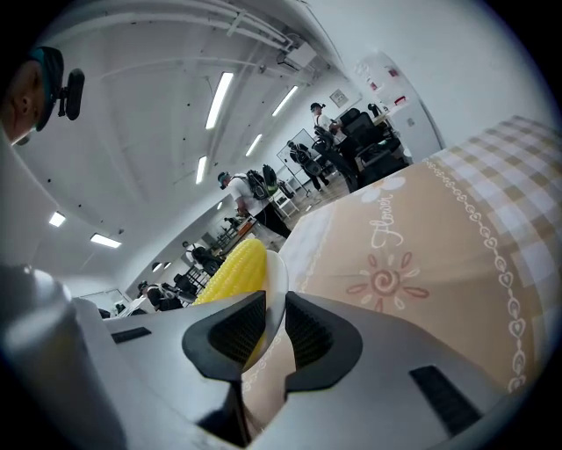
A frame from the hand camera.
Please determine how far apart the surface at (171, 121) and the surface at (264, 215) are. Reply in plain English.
From the surface at (171, 121) to the surface at (264, 215) it is 2.49 m.
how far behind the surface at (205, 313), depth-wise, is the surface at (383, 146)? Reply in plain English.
Relative to the surface at (205, 313), the surface at (383, 146) is further back by 1.11 m.
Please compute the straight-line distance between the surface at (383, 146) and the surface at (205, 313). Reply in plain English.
In the real scene, the surface at (383, 146) and the surface at (205, 313) are separated by 1.91 m, point to point.
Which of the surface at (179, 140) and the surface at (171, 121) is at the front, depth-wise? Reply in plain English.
For the surface at (179, 140) versus the surface at (171, 121), closer to the camera is the surface at (171, 121).
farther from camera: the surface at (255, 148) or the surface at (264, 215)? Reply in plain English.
For the surface at (255, 148) versus the surface at (264, 215), the deeper object is the surface at (255, 148).
